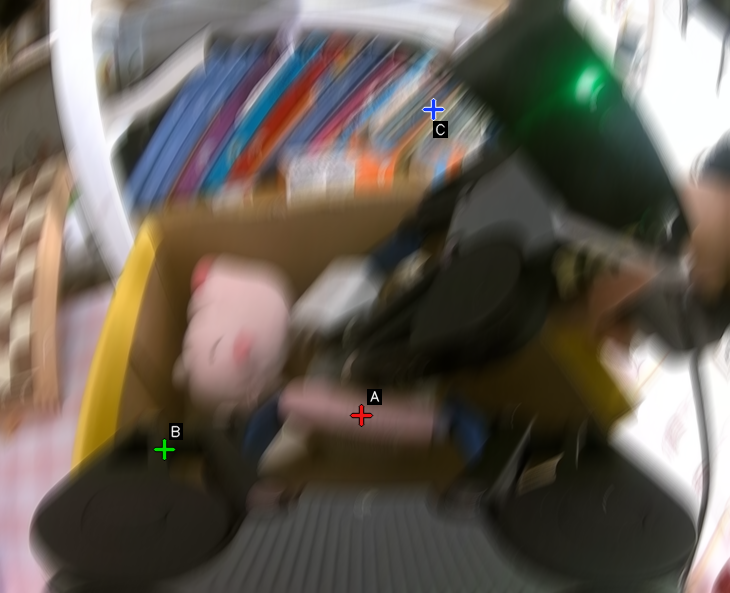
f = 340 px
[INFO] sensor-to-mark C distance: 0.43 m
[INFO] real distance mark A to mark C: 0.47 m
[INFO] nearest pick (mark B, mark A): Mark B
